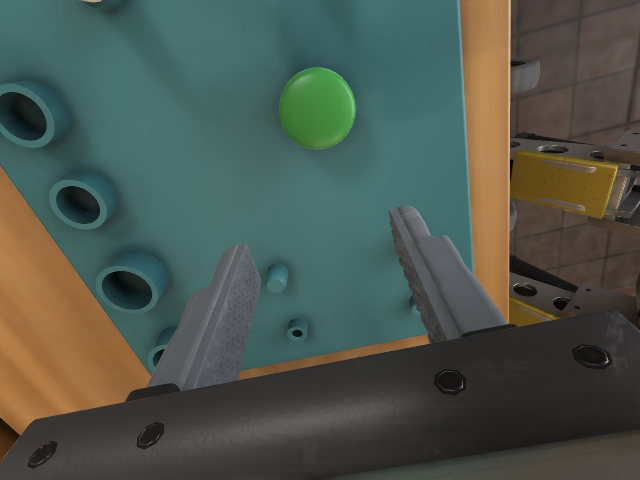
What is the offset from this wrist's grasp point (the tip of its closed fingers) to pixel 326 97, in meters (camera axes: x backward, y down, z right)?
(-0.028, -0.074, 0.002)

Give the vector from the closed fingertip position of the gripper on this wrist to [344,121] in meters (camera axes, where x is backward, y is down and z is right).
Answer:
(-0.035, -0.064, 0.012)

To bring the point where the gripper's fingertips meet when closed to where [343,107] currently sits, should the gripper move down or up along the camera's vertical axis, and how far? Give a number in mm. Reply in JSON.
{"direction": "up", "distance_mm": 70}

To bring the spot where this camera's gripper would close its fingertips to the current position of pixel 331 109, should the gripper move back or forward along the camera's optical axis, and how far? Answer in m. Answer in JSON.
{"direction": "forward", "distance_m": 0.031}

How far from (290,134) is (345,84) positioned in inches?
1.47

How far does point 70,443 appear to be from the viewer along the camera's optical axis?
0.064m

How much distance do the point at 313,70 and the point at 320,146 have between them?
3.7 centimetres

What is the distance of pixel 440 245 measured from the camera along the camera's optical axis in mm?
112

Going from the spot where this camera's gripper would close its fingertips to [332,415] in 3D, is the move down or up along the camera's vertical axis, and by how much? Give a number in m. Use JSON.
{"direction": "down", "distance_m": 0.024}

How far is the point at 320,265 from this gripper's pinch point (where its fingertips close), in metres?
0.118

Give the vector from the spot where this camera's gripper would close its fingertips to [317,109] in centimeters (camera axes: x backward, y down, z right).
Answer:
(-3.1, -6.9, -0.2)

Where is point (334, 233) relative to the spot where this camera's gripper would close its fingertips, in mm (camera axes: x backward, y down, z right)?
(-104, -7, 9)

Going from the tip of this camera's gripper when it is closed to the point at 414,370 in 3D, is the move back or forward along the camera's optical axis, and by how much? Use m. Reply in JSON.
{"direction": "back", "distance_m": 0.093}

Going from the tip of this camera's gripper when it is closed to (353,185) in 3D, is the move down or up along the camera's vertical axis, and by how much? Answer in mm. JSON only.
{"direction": "up", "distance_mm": 39}

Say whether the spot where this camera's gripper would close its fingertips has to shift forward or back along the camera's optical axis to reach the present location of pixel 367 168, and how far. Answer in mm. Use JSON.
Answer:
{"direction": "forward", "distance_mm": 81}

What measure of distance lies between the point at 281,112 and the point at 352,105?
3.7cm

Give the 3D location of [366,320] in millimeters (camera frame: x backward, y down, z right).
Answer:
(-297, 66, 38)

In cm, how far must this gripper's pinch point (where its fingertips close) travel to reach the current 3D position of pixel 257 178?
10.2

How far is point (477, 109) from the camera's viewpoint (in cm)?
22.4

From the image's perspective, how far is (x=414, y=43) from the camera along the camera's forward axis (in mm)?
199
